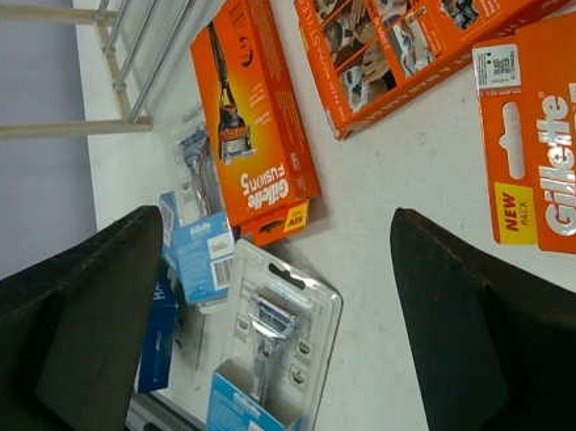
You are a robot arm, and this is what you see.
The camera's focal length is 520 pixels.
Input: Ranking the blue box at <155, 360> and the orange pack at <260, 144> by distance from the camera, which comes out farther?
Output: The blue box is further.
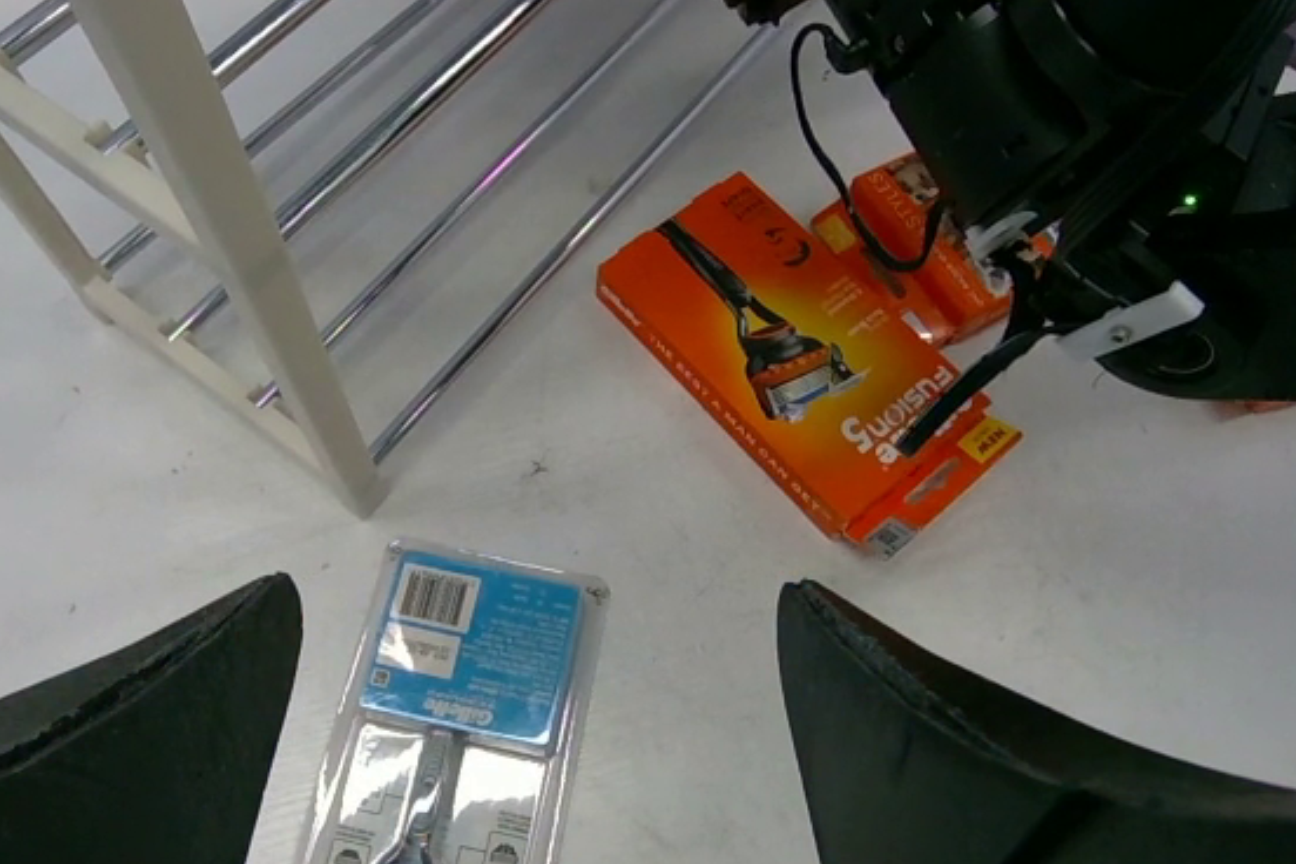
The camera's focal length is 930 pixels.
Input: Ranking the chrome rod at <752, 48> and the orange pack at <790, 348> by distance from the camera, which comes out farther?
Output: The chrome rod is further.
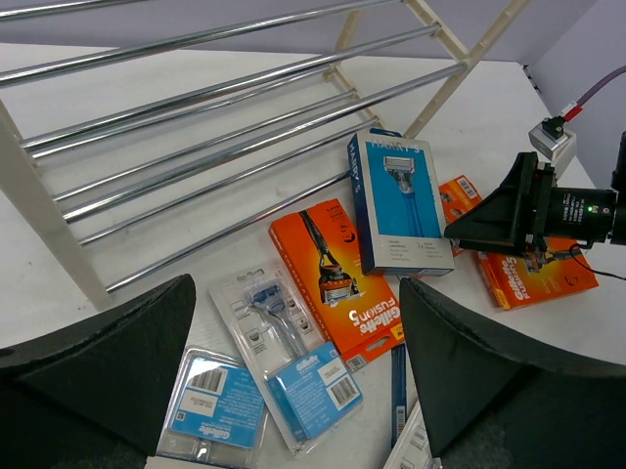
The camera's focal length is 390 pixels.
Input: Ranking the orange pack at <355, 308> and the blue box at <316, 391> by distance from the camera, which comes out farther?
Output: The orange pack is further.
